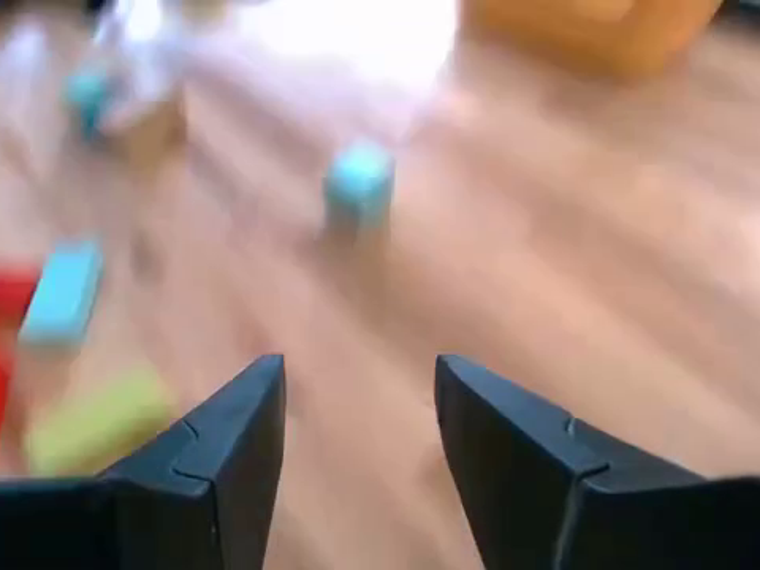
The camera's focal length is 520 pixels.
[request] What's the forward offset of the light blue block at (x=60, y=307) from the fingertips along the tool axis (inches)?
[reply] 6.5 in
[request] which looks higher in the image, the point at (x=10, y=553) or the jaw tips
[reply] the jaw tips
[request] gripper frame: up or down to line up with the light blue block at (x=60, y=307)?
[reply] down
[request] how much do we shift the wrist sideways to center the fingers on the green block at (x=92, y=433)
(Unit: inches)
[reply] left: 4.7 in
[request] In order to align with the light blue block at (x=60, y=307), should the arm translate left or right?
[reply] left
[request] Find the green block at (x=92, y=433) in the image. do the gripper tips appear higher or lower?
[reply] higher
